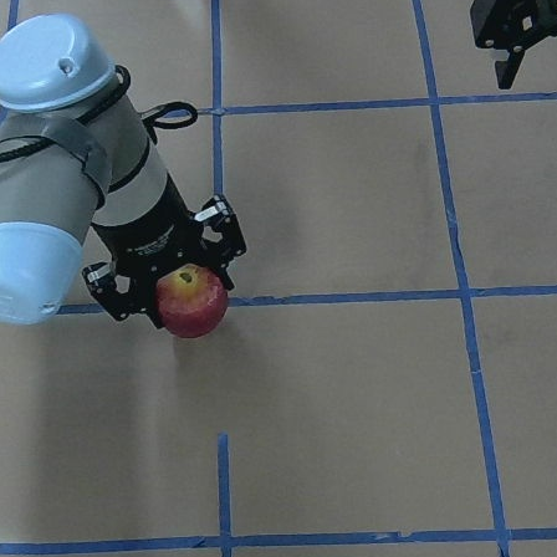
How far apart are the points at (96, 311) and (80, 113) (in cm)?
34.2
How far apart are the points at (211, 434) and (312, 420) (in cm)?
9.7
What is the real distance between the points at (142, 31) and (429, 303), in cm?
47.3
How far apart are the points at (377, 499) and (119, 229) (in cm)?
34.7
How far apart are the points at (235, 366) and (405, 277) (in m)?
0.198
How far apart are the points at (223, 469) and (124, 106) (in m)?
0.368
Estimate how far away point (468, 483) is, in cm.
79.6
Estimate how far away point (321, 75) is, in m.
0.993
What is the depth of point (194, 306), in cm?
79.3
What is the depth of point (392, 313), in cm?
86.6
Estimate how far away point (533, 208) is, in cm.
90.8
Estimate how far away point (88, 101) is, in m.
0.556
